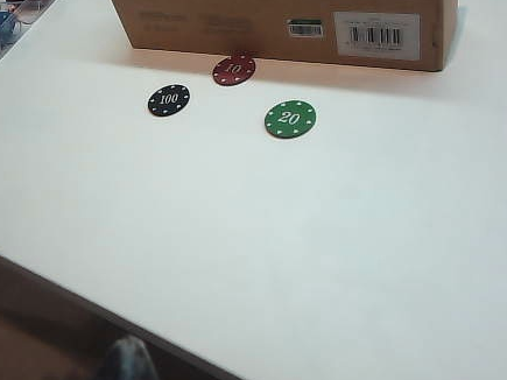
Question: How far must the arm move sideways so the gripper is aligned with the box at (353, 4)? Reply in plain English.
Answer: The TCP must translate sideways to align with the box at (353, 4), by 12.8 cm to the right.

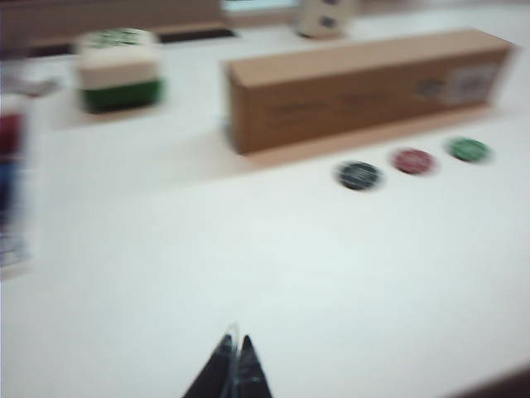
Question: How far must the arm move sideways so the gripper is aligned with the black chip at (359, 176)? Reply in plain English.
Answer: The TCP must translate sideways to align with the black chip at (359, 176), by 8.3 cm to the right.

